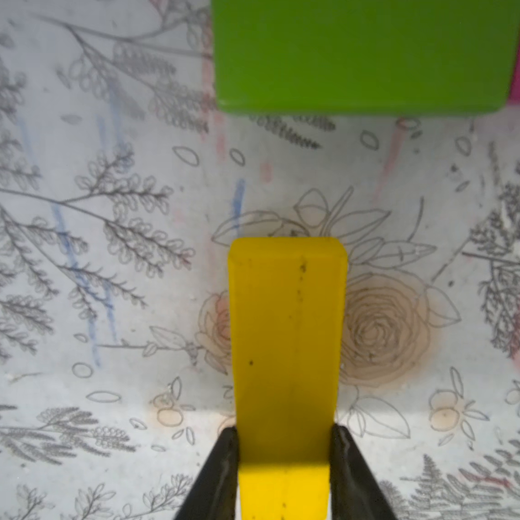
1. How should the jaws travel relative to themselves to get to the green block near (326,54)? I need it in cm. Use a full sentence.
For the tool tip to get to the green block near (326,54), move it 0.8cm right, 9.6cm up and 1.0cm forward.
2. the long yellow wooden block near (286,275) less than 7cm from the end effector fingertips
Yes
